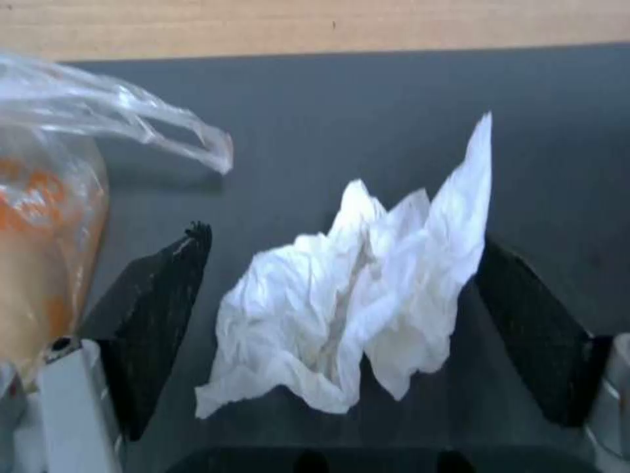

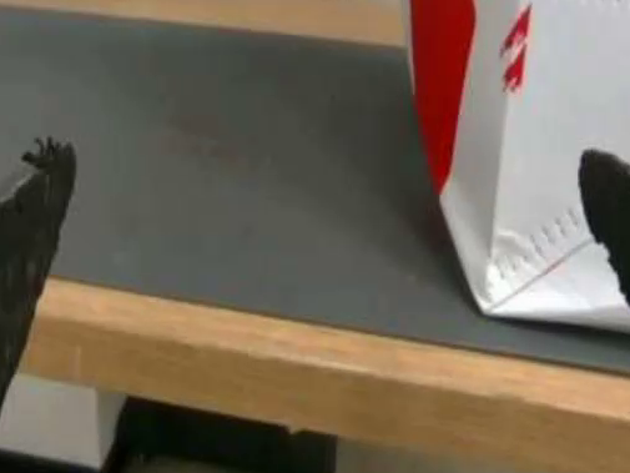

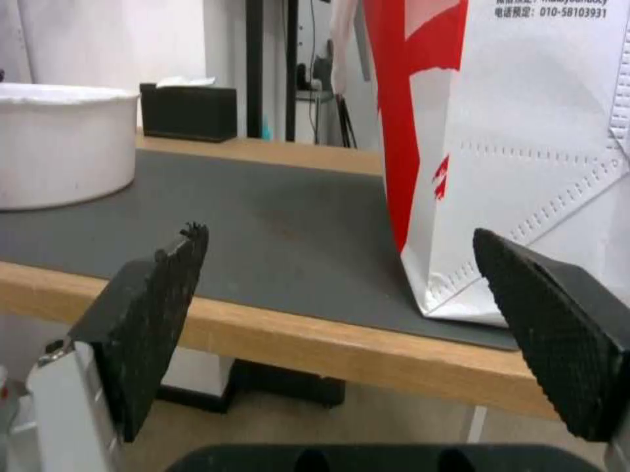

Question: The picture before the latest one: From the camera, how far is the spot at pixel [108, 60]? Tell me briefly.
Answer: I'd estimate 50.2 centimeters.

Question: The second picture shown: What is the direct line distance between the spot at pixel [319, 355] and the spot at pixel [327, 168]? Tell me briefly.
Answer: Close to 14.5 centimeters.

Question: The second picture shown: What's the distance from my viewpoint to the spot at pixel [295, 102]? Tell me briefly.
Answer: Roughly 45.8 centimeters.

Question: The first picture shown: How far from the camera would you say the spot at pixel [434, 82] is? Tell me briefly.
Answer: Somewhere near 18.1 centimeters.

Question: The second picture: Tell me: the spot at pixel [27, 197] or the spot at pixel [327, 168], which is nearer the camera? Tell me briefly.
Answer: Going with the spot at pixel [27, 197].

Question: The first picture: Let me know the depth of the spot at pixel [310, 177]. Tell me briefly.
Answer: The depth is 14.8 centimeters.

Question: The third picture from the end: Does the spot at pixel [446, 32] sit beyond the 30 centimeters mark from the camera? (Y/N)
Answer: N.

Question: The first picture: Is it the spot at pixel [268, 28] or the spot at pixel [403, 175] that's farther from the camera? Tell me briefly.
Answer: That would be the spot at pixel [268, 28].

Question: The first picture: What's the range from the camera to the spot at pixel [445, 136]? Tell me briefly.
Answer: It's roughly 16.3 centimeters from the lens.

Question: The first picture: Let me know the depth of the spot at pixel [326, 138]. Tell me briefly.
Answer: 15.8 centimeters, roughly.

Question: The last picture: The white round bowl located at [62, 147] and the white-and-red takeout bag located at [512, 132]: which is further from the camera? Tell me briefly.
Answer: Farther: the white round bowl

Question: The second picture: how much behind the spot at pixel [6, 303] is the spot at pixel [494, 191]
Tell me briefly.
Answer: About 15.0 centimeters.

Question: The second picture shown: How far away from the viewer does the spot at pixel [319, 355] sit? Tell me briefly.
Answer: I'd say 24.7 centimeters.

